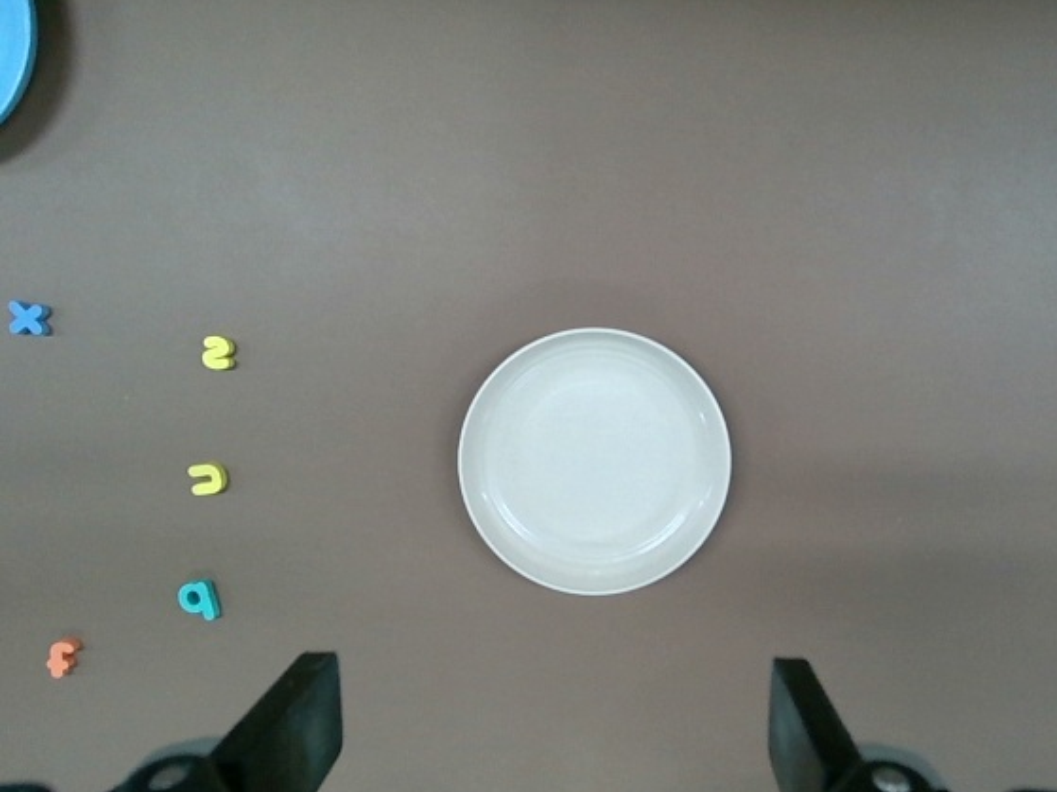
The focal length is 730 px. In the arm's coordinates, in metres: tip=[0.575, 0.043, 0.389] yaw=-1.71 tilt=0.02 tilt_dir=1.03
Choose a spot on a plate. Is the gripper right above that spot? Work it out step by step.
Plate: pixel (594, 447)
Spot straight below the gripper: (598, 431)
Offset right in the picture ~ -0.003 m
Offset up in the picture ~ -0.013 m
Picture right, in the arm's axes = (cos(yaw), sin(yaw)) = (cos(-1.71), sin(-1.71)) = (-0.139, -0.990)
Picture up, in the arm's axes = (-sin(yaw), cos(yaw)) = (0.990, -0.139)
Move = offset right * picture right + offset up * picture up = -0.003 * (-0.139, -0.990) + (-0.013) * (0.990, -0.139) = (-0.012, 0.005) m
Goal = tip + move = (0.575, 0.043) + (-0.012, 0.005) = (0.563, 0.048) m
Length of the move = sqrt((-0.012)**2 + 0.005**2) = 0.013 m
Lined up (within 0.02 m)? 0.013 < 0.02, so yes
